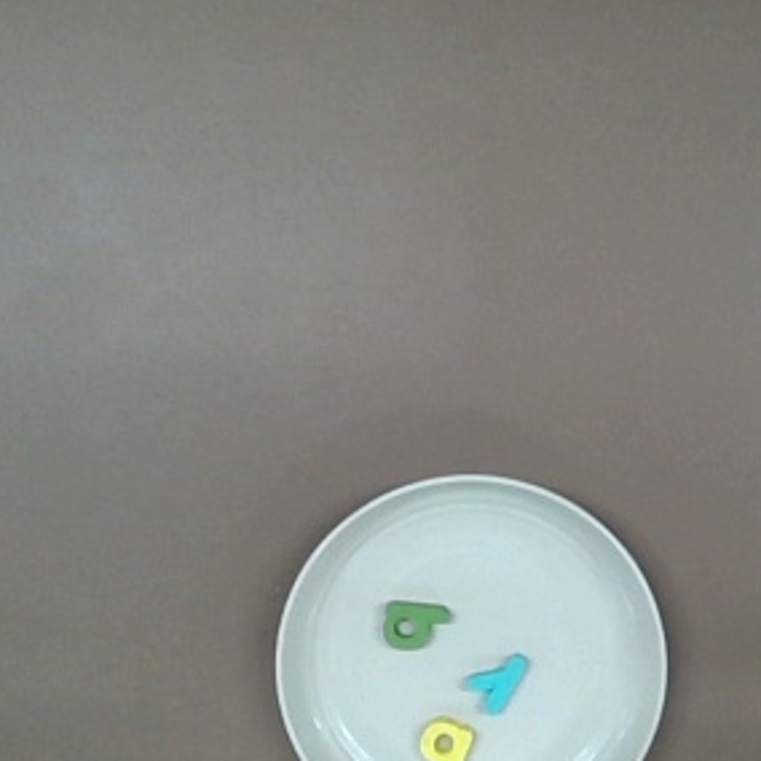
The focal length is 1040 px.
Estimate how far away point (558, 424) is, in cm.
53.8
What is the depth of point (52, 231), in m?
0.538
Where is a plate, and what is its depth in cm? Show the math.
Location: (472, 735)
Edge pixels: (277, 665), (665, 665)
Span in pixels = 665 - 277 = 388 px
True span ≈ 19.8 cm
Depth = focal length × true span / span in pixels = 1040 × 19.8 / 388 = 53.1 cm
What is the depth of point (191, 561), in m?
0.551
